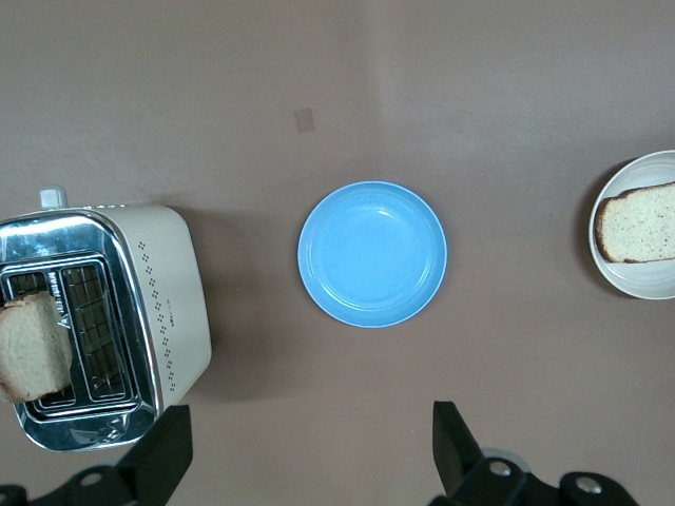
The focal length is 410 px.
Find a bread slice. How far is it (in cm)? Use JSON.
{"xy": [36, 352], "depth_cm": 39.2}
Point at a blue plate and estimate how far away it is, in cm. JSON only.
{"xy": [371, 250], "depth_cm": 55.9}
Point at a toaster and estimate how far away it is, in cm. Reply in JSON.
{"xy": [118, 269], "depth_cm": 39.1}
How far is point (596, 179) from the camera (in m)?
0.548
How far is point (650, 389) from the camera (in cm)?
59.2
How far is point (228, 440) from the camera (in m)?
0.613
